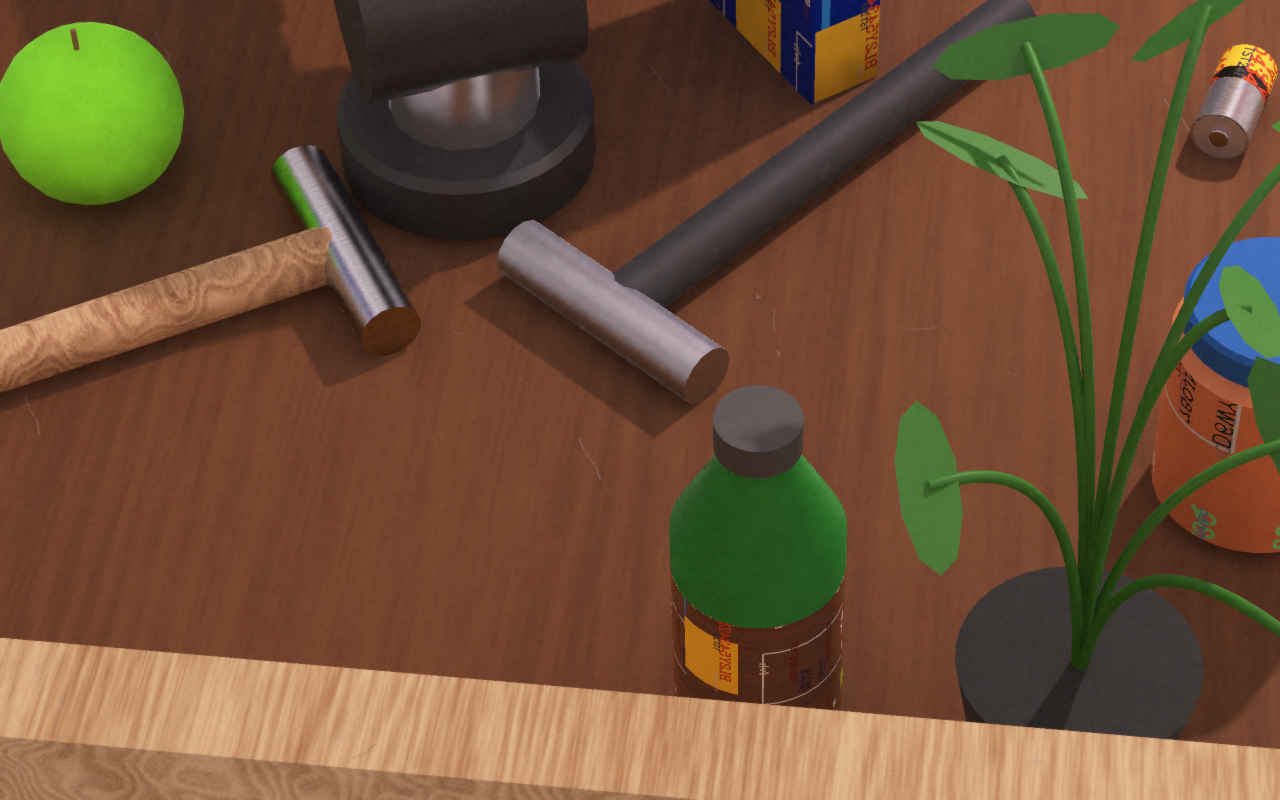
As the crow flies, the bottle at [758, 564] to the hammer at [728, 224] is 1.0 feet.
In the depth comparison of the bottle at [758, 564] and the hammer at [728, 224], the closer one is the bottle.
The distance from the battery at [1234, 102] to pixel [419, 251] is 1.2 feet.
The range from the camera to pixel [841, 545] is 3.5 feet.
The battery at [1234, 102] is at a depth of 4.4 feet.
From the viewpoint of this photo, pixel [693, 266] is 4.3 feet away.
